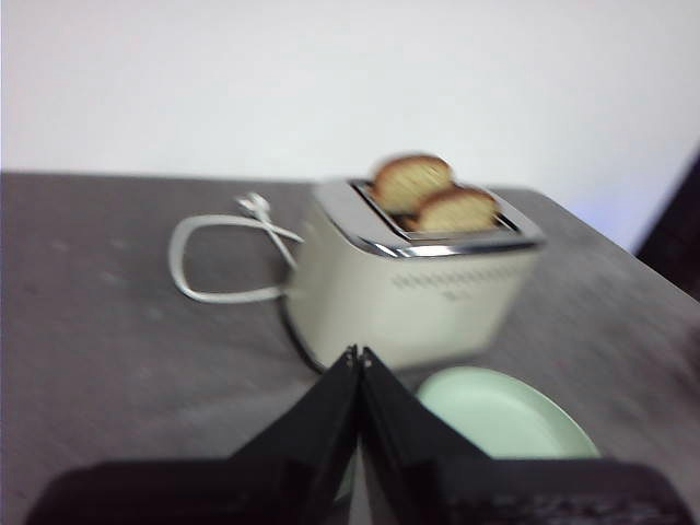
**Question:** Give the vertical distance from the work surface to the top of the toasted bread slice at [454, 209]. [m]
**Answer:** About 0.224 m

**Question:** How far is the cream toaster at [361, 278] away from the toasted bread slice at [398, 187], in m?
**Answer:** About 0.123 m

